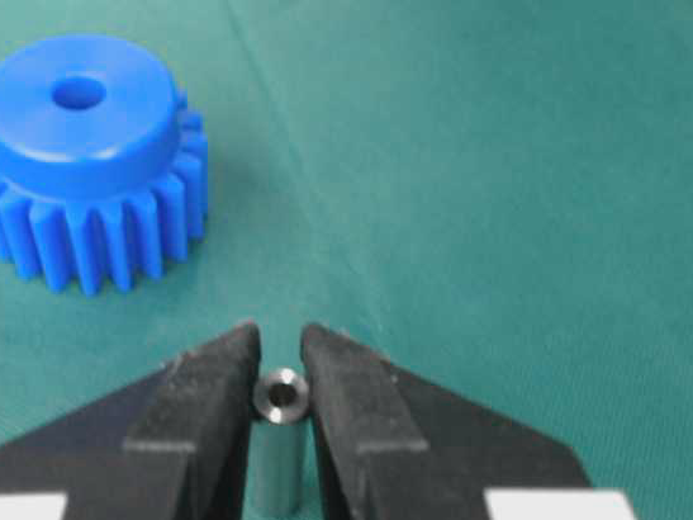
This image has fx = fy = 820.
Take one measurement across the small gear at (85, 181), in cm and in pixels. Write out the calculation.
Physical size ≈ 7.1 cm
Edge pixels: (85, 36), (85, 292)
Apparent size = 292 − 36 = 256 px
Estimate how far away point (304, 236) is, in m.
0.247
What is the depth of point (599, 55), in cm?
30.8
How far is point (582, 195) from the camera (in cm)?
26.5
